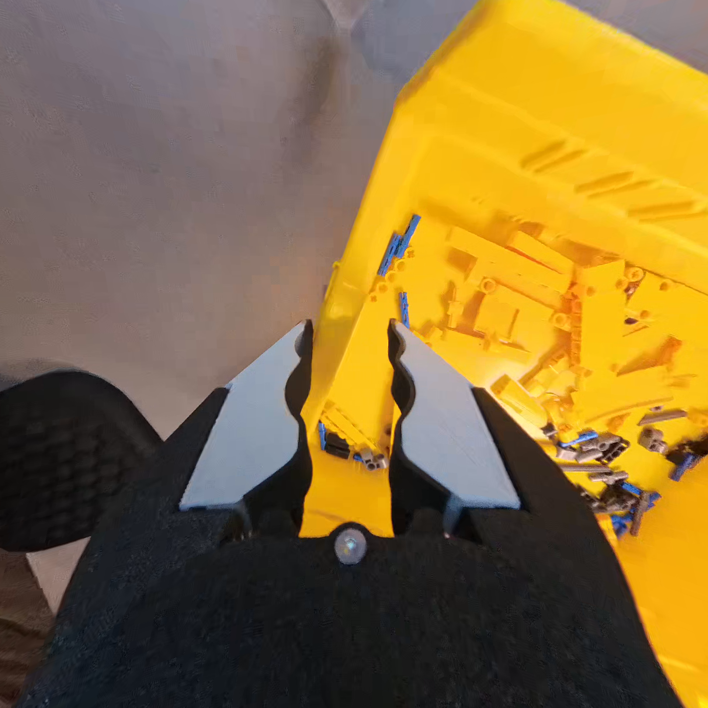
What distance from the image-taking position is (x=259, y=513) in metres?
0.064

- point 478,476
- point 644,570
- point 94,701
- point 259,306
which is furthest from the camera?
point 644,570

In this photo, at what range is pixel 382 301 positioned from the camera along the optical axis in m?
0.179

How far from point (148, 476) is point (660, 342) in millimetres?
261

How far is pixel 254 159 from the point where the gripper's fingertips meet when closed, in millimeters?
104

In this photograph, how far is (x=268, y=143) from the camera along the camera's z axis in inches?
6.15

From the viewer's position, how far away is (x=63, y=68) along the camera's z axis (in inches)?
5.79

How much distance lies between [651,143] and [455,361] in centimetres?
12.6

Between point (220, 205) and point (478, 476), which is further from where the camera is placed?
point (220, 205)

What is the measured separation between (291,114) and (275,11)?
0.039 metres

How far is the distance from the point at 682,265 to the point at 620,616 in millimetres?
167

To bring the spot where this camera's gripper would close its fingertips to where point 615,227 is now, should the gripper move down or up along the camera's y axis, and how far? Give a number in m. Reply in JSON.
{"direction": "up", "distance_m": 0.040}

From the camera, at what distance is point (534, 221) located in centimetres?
14.8

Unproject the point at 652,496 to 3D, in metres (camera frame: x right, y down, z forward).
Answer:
(0.222, 0.106, 0.221)

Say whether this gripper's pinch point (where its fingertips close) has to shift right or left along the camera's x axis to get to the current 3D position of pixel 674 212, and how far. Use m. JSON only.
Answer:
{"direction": "right", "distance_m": 0.111}

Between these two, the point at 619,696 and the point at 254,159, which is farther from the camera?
the point at 254,159

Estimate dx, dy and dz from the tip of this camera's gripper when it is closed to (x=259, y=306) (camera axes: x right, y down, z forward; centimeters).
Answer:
(-5.9, -1.6, 3.4)

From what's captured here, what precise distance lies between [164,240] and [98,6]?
102 mm

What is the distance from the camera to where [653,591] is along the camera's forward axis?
20.9 centimetres

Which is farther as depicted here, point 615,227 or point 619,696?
point 615,227

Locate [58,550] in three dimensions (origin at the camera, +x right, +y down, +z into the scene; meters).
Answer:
(-0.266, 0.177, 0.267)

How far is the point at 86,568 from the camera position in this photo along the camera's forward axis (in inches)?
2.04

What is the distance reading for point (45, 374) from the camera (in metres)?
0.200

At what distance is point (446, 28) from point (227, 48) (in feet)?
0.340

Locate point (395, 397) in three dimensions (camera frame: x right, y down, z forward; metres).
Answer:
(0.015, 0.016, 0.112)

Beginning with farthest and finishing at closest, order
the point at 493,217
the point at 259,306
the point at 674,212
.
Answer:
the point at 259,306 > the point at 493,217 > the point at 674,212

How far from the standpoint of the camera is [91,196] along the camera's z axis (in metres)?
0.167
